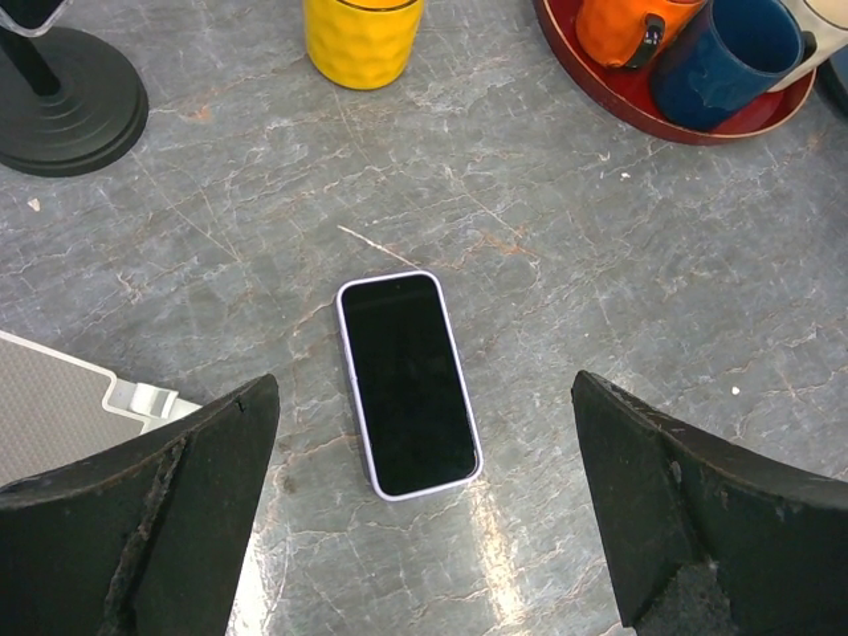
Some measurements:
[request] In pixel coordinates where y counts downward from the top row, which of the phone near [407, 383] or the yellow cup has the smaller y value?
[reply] the yellow cup
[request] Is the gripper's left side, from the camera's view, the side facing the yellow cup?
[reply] yes
